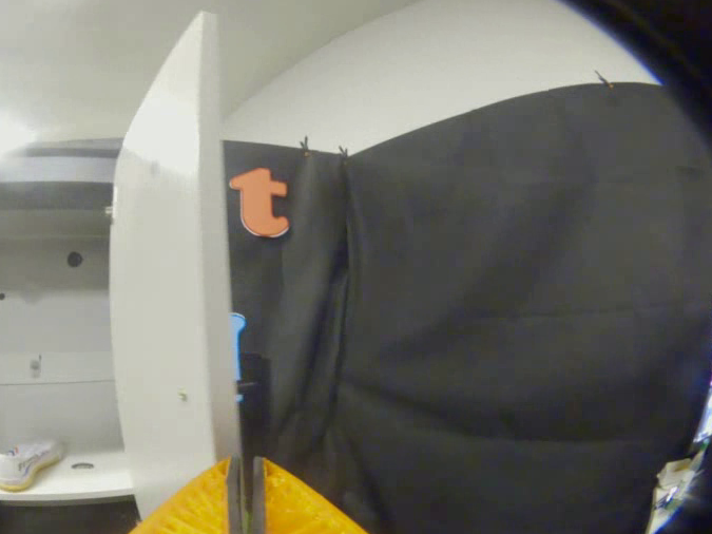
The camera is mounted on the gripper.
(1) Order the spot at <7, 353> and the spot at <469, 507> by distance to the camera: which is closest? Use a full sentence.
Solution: Of the two, the spot at <7, 353> and the spot at <469, 507>, the one nearest the camera is the spot at <7, 353>.
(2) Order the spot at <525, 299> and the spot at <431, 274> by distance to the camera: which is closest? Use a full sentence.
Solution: Of the two, the spot at <525, 299> and the spot at <431, 274>, the one nearest the camera is the spot at <525, 299>.
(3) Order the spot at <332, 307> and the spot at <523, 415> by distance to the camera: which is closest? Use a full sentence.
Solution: Of the two, the spot at <332, 307> and the spot at <523, 415>, the one nearest the camera is the spot at <523, 415>.
